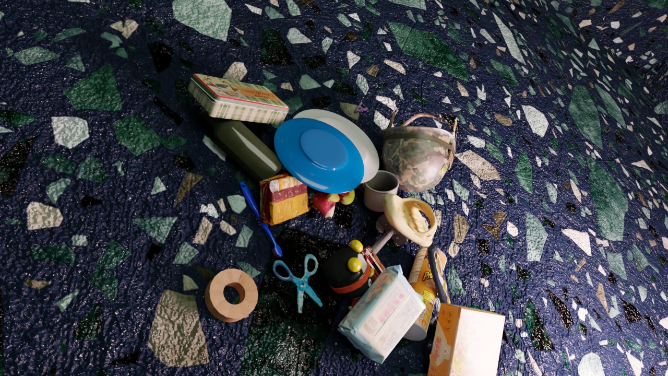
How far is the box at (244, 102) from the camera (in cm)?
105.0
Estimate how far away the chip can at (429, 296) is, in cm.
111.0
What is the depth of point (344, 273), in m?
0.97
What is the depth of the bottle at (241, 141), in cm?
102.8
